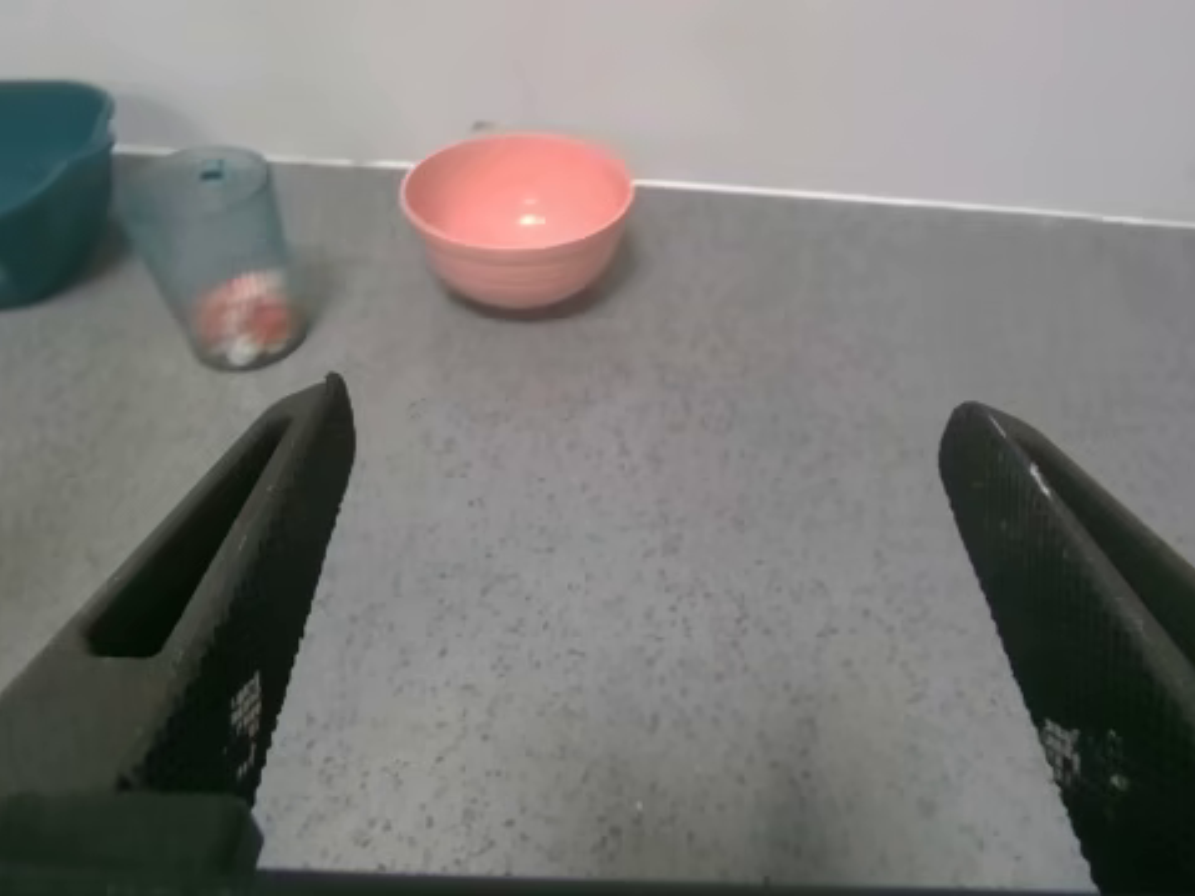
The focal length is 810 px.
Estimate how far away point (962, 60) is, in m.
0.575
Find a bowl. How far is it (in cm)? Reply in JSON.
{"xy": [514, 217], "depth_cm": 58.0}
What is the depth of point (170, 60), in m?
0.641
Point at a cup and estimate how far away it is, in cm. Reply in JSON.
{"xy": [217, 257], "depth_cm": 43.8}
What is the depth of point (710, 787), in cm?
32.2
